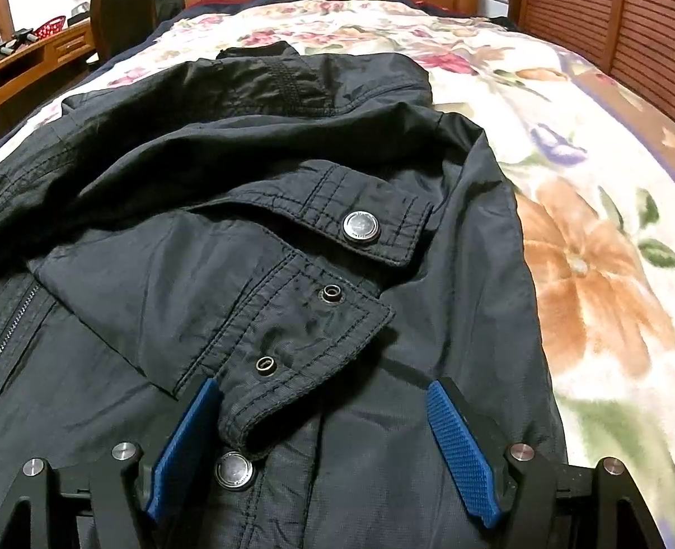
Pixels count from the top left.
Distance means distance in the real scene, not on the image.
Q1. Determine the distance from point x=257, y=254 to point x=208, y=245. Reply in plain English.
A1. The actual distance between point x=257, y=254 and point x=208, y=245 is close to 0.9 inches.

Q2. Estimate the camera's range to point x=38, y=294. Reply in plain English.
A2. The depth of point x=38, y=294 is 5.3 inches.

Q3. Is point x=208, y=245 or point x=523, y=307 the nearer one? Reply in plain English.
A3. Comparing point x=208, y=245 and point x=523, y=307, the smaller distance from the camera belongs to point x=523, y=307.

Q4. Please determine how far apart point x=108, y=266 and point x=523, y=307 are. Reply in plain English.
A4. distance from point x=108, y=266 to point x=523, y=307 is roughly 7.0 inches

